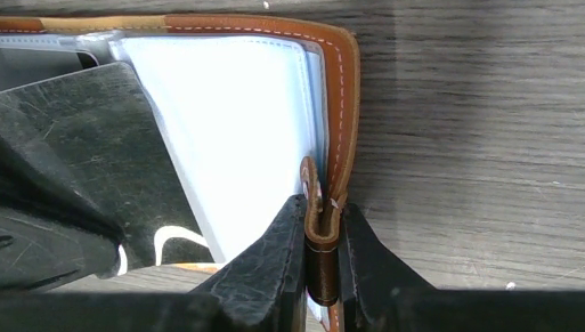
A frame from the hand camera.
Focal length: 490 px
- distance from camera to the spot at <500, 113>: 0.115 m
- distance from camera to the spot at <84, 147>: 0.162 m
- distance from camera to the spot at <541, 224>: 0.129 m
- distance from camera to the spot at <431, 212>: 0.141 m
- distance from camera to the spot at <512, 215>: 0.131 m
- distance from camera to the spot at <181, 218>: 0.180 m
